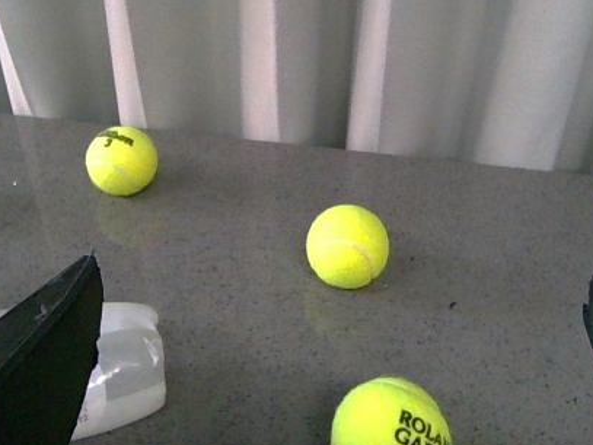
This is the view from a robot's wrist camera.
how much distance between gripper fingers and the ball seen at 392,438
1. 24.2 cm
2. 11.2 cm
Answer: 1
